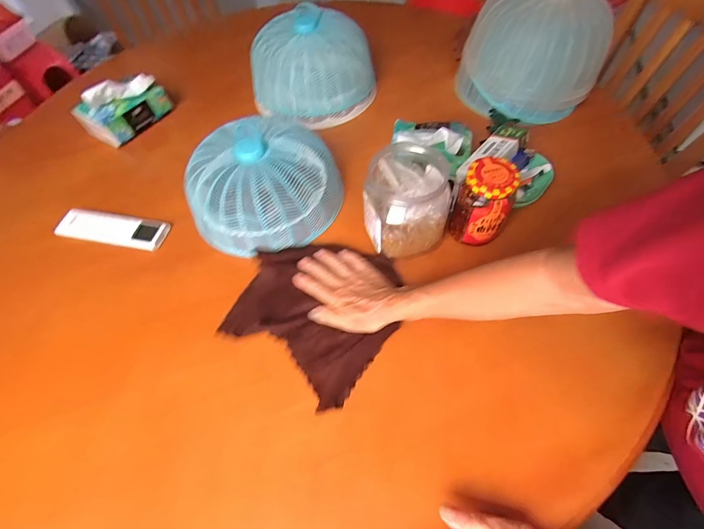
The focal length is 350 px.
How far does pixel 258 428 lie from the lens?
42.2 cm

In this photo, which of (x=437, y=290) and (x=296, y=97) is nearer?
(x=437, y=290)

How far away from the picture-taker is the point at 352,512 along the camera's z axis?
1.219ft

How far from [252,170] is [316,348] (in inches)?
10.27

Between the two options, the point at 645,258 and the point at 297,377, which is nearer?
the point at 645,258

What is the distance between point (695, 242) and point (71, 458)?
1.979ft

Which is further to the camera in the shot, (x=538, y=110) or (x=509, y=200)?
(x=538, y=110)

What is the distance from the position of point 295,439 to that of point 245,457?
5.9cm

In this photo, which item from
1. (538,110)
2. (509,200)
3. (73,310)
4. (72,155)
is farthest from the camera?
(72,155)

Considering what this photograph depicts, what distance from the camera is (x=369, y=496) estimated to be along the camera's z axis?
0.38 metres

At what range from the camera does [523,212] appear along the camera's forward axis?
0.55 metres

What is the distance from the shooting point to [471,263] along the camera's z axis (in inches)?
21.81

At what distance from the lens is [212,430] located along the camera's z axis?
42.6 cm

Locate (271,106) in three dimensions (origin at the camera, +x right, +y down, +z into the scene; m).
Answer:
(-0.151, -0.298, 0.681)

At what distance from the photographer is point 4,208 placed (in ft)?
2.04

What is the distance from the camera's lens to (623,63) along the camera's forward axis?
0.83 meters

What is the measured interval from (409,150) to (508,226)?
207 mm

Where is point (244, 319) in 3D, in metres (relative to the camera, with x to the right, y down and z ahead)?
(-0.145, 0.075, 0.487)

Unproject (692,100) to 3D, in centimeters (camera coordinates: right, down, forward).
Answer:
(76.2, -36.5, 76.2)

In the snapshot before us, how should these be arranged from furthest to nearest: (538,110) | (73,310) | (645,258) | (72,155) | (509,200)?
(72,155) → (538,110) → (73,310) → (509,200) → (645,258)

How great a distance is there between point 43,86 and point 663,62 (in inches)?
95.88

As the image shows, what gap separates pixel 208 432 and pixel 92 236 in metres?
0.37

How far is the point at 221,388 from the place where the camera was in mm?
449
